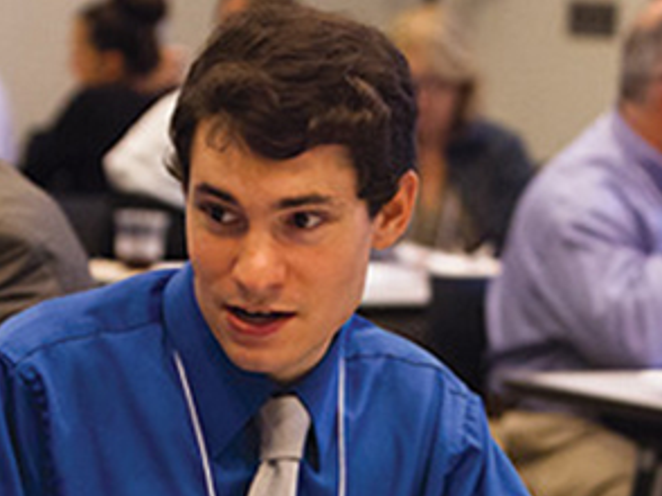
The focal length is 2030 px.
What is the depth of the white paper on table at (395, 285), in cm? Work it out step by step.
Edges: (364, 285), (430, 285)
Real size ≈ 19.1 cm
Size in the image = 430 - 364 = 66 px
Depth = focal length × real size / size in the image = 2030 × 19.1 / 66 = 587.5 cm
